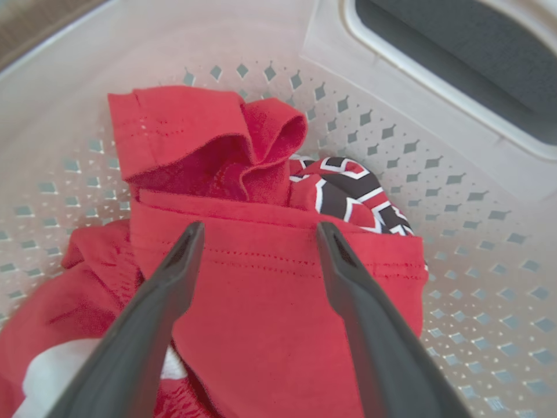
Prompt: Depth comparison between the numerals located at <351, 194> and the point at <77, 79>: which is farther?
1) the point at <77, 79>
2) the numerals located at <351, 194>
Response: 2

Prompt: Depth comparison between the point at <8, 144> and the point at <437, 166>: which is farther?
1) the point at <437, 166>
2) the point at <8, 144>
Response: 1

Prompt: Depth comparison between the point at <506, 394> and the point at <508, 35>: which is farther?
1) the point at <506, 394>
2) the point at <508, 35>
Response: 2

Prompt: What's the 3D distance the numerals located at <351, 194> to the point at <485, 295>?
1) 2 inches
2) 5 inches
3) 1 inch
4) 3 inches
Response: 4

Prompt: Estimate how far from the lens the point at <284, 58> is.
1) 8 inches
2) 12 inches
3) 5 inches
4) 18 inches
Response: 3

